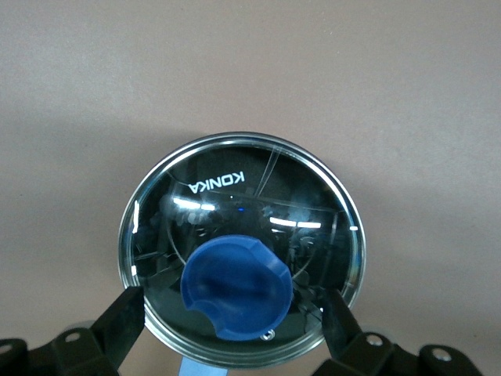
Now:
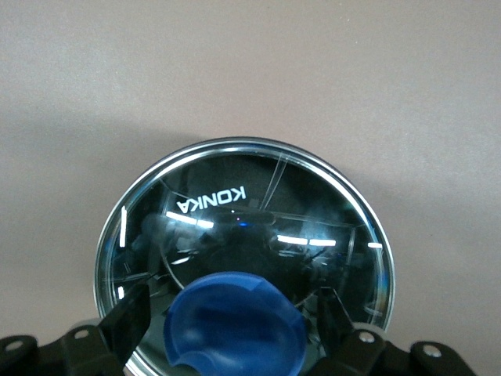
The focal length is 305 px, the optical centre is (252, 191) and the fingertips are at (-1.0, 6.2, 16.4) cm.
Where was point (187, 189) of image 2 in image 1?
[196, 174]
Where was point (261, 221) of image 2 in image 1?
[256, 205]
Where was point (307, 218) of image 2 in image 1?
[295, 204]
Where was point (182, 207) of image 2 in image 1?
[193, 189]
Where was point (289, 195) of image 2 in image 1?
[280, 184]
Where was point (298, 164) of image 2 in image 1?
[288, 154]
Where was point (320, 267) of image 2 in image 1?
[307, 246]
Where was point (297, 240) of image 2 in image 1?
[287, 223]
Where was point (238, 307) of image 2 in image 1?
[239, 264]
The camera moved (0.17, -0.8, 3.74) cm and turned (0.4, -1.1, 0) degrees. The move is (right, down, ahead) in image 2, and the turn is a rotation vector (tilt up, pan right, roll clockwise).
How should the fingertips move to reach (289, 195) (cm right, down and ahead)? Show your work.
Same point in image 1: (280, 184)
Lens distortion: small
Corrected for the turn = (280, 184) rotated by (-0.4, 1.1, 0) degrees = (286, 186)
Parallax in y = 186 - 195 = -9 px, too small to triangulate
Depth ≈ 18.0 cm
Right of the camera = (x - centre x) * depth / focal length = (289 - 252) * 18.0 / 305 = 2.2 cm
Down from the camera = (y - centre y) * depth / focal length = (195 - 191) * 18.0 / 305 = 0.2 cm
Offset = (right, down, depth) - fingertips = (2.2, 0.2, 18.0) - (-1.0, 6.2, 16.4) = (3.2, -6.0, 1.6) cm
Between the fingers? no
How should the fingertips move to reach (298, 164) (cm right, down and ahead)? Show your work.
Same point in image 1: (288, 154)
Lens distortion: small
Corrected for the turn = (288, 154) rotated by (-0.4, 1.1, 0) degrees = (294, 156)
Parallax in y = 156 - 164 = -8 px, too small to triangulate
Depth ≈ 16.5 cm
Right of the camera = (x - centre x) * depth / focal length = (298 - 252) * 16.5 / 305 = 2.5 cm
Down from the camera = (y - centre y) * depth / focal length = (164 - 191) * 16.5 / 305 = -1.5 cm
Offset = (right, down, depth) - fingertips = (2.5, -1.5, 16.5) - (-1.0, 6.2, 16.4) = (3.5, -7.7, 0.1) cm
Between the fingers? no
